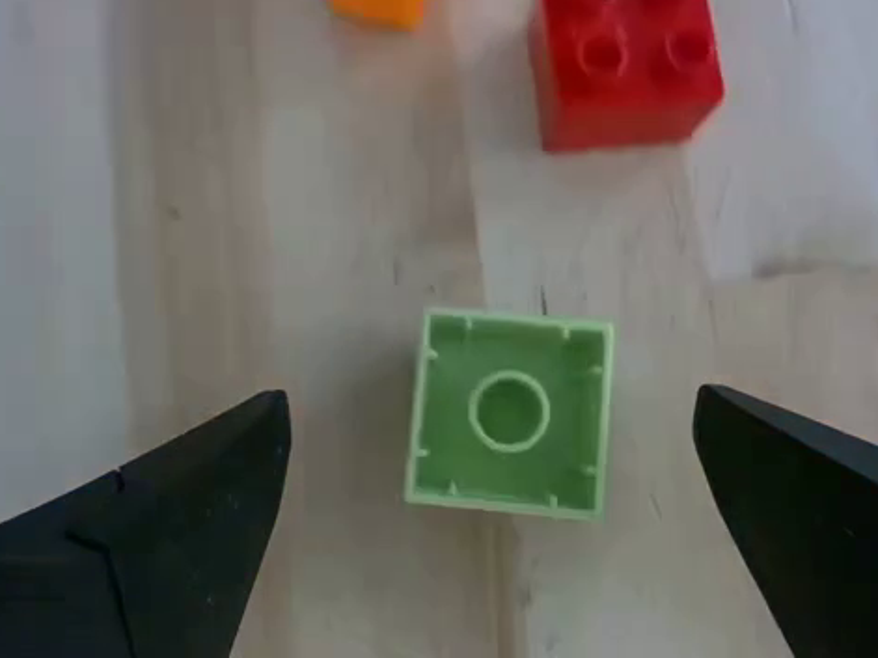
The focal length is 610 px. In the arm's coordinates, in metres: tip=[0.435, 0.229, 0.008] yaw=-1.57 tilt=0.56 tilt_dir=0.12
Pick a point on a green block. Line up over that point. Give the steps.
Green block: at (513, 370)
Going straight down, the gripper lands at: (508, 423)
Offset right in the image ≈ 0.001 m
Offset up in the image ≈ 0.009 m
Image right, in the arm's axes = (cos(yaw), sin(yaw)) = (cos(-1.57), sin(-1.57)) = (0.001, -1.000)
Image up, in the arm's axes = (-sin(yaw), cos(yaw)) = (1.000, 0.001)
Move = offset right · image right + offset up · image up = 0.001 · (0.001, -1.000) + 0.009 · (1.000, 0.001) = (0.009, -0.001) m
Goal = tip + move = (0.435, 0.229) + (0.009, -0.001) = (0.444, 0.228) m
Length of the move = √(0.009² + (-0.001)²) = 0.009 m
Lined up to begin with (within 0.02 m)? 0.009 < 0.02, so yes
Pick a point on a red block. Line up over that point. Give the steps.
Red block: at (621, 40)
Going straight down, the gripper lands at: (508, 423)
Offset right in the image ≈ 0.022 m
Offset up in the image ≈ 0.071 m
Image right, in the arm's axes = (cos(yaw), sin(yaw)) = (cos(-1.57), sin(-1.57)) = (0.001, -1.000)
Image up, in the arm's axes = (-sin(yaw), cos(yaw)) = (1.000, 0.001)
Move = offset right · image right + offset up · image up = 0.022 · (0.001, -1.000) + 0.071 · (1.000, 0.001) = (0.071, -0.022) m
Goal = tip + move = (0.435, 0.229) + (0.071, -0.022) = (0.506, 0.207) m
Length of the move = √(0.071² + (-0.022)²) = 0.074 m
Lined up to begin with (within 0.02 m)? 0.074 ≥ 0.02, so no
